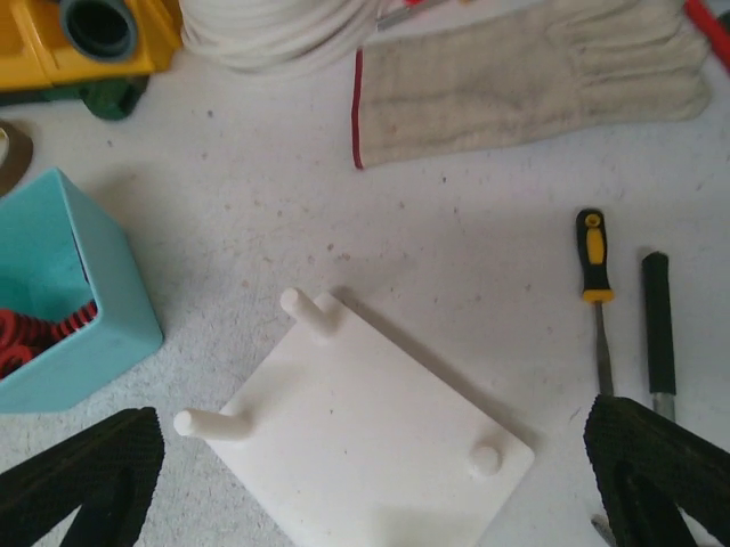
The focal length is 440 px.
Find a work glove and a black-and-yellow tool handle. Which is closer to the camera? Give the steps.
Work glove: at (549, 68), depth ≈ 32.0 cm
Black-and-yellow tool handle: at (589, 222), depth ≈ 27.3 cm
Compare the depths: 27.3 < 32.0
Closer: black-and-yellow tool handle
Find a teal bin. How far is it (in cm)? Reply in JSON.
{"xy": [64, 253], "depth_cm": 37.1}
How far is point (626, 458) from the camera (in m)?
0.080
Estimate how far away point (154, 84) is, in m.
0.442
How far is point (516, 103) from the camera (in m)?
0.315
